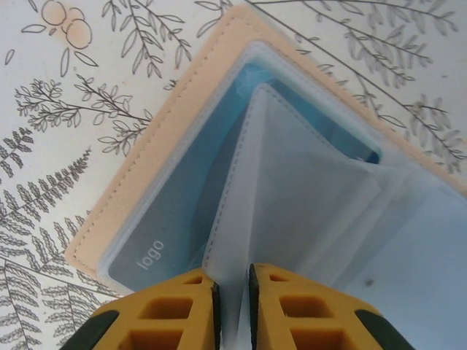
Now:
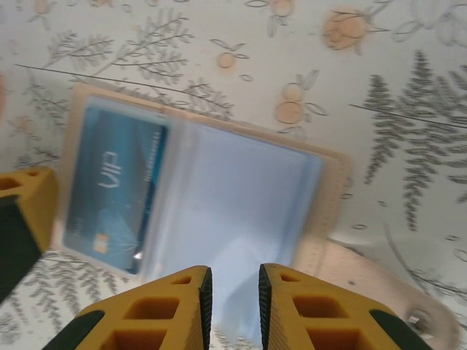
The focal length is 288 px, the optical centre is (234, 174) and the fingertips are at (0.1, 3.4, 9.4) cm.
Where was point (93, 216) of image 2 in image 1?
[178, 243]
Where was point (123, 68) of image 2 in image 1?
[320, 19]
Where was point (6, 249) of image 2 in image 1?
out of view
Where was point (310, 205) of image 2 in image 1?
out of view
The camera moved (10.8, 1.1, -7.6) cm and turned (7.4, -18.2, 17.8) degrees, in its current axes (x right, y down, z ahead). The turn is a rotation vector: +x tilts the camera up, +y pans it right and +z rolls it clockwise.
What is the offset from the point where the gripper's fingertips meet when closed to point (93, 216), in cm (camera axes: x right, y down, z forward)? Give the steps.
Same point in image 1: (178, 243)
Lens distortion: small
With the camera's turn undone = (178, 243) rotated by (-7.4, 18.2, -17.8) degrees = (299, 284)
Disparity in x = 299 − 93 = 206 px
Pixels from centre = 299 − 234 = 65 px
Depth = (focal length × move right − pixels from centre × move ahead) ÷ disparity = (288 × 10.8 − 65 × (-7.6)) ÷ 206 = (3110.4 − (-494)) ÷ 206 = 3604.4 ÷ 206 = 17.5 cm
Right of the camera = (x − centre x) × depth ÷ focal length = (93 − 234) × 17.5 ÷ 288 = -8.6 cm
Down from the camera = (y − centre y) × depth ÷ focal length = (216 − 174) × 17.5 ÷ 288 = 2.6 cm
Offset = (right, down, depth) − fingertips = (-8.6, 2.6, 17.5) − (0.1, 3.4, 9.4) = (-8.7, -0.8, 8.1) cm
If I closed now, would that point be between the fingertips? no
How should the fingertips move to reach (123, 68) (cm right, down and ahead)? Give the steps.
Same point in image 1: (320, 19)
Lens distortion: small
With the camera's turn undone = (320, 19) rotated by (-7.4, 18.2, -17.8) degrees = (369, 14)
Disparity in x = 369 − 123 = 246 px
Pixels from centre = 369 − 234 = 135 px
Depth = (focal length × move right − pixels from centre × move ahead) ÷ disparity = (288 × 10.8 − 135 × (-7.6)) ÷ 246 = (3110.4 − (-1026)) ÷ 246 = 4136.4 ÷ 246 = 16.8 cm
Right of the camera = (x − centre x) × depth ÷ focal length = (123 − 234) × 16.8 ÷ 288 = -6.5 cm
Down from the camera = (y − centre y) × depth ÷ focal length = (68 − 174) × 16.8 ÷ 288 = -6.2 cm
Offset = (right, down, depth) − fingertips = (-6.5, -6.2, 16.8) − (0.1, 3.4, 9.4) = (-6.6, -9.6, 7.4) cm
If I closed now, would that point be between the fingertips? no
